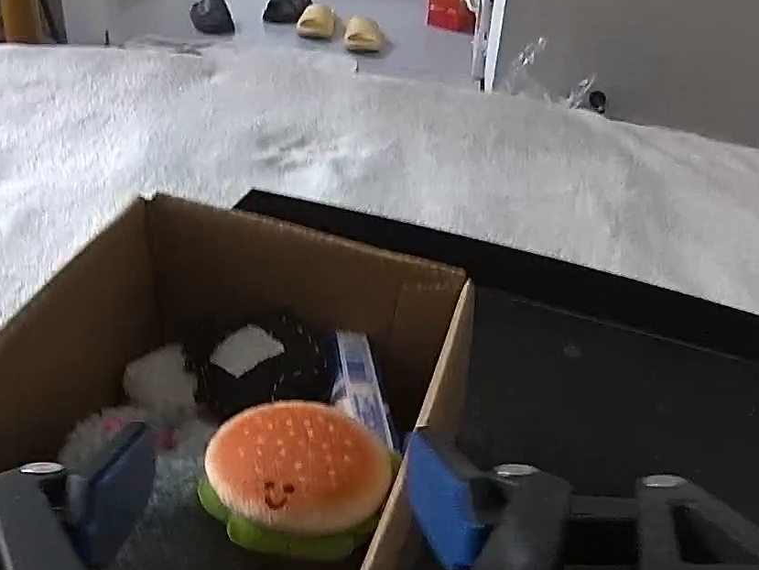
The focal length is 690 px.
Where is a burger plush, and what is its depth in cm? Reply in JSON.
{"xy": [295, 477], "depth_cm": 19.5}
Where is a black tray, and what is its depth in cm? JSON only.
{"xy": [600, 378], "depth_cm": 33.9}
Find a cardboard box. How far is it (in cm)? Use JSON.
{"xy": [172, 262], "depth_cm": 31.2}
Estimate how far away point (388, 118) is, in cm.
59.2
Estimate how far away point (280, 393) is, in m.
0.272
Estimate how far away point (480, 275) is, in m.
0.395
